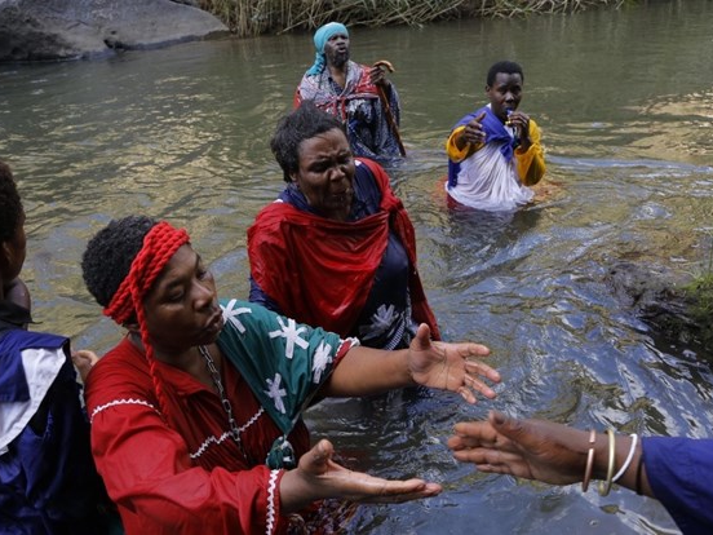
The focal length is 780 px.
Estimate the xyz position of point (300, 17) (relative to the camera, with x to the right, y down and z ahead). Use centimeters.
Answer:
(-116, -515, 1594)

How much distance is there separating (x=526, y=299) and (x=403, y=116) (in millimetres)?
4879

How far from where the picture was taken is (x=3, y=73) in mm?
13595

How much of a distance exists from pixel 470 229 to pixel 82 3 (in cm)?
1262

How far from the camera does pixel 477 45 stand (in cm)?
1359

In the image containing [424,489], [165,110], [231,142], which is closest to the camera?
[424,489]

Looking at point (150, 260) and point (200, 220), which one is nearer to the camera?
point (150, 260)

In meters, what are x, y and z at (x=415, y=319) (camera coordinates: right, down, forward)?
(0.27, 0.24, 3.56)

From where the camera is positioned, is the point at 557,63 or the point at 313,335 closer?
the point at 313,335

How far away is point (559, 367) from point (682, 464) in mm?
2231

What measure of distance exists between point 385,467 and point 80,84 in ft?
34.1

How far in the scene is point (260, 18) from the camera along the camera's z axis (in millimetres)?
15952

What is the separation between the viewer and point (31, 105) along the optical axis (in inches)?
422

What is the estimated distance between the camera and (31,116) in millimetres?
10029

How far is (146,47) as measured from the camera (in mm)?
15242

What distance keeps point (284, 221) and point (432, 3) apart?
14.5 m

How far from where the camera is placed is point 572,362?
3.87m

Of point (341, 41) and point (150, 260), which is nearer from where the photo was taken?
point (150, 260)

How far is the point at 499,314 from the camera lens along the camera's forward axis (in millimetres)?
4480

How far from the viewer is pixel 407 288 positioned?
342cm

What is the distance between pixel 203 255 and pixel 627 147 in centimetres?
426

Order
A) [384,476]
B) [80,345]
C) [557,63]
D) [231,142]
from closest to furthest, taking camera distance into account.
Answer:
[384,476] < [80,345] < [231,142] < [557,63]

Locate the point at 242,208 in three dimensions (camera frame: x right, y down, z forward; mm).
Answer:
(-945, -486, 6391)
